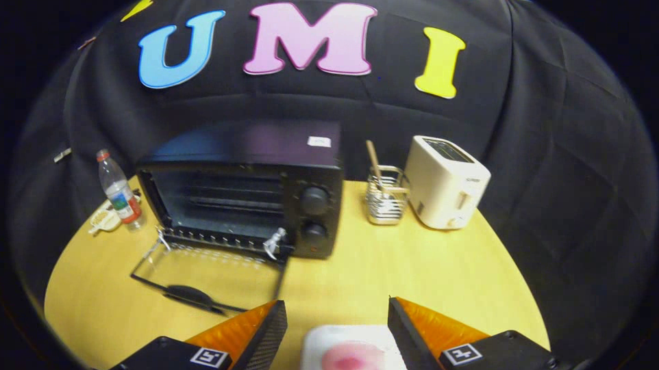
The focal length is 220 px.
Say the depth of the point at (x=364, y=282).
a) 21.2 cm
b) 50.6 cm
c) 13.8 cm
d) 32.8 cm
d) 32.8 cm
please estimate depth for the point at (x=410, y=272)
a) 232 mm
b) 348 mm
b) 348 mm
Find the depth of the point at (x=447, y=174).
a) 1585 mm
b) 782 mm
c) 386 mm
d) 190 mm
c) 386 mm
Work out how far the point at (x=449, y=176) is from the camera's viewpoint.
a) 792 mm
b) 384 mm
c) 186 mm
b) 384 mm
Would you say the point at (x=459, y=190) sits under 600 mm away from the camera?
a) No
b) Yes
b) Yes
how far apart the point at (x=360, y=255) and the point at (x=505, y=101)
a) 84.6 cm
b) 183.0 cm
a) 84.6 cm
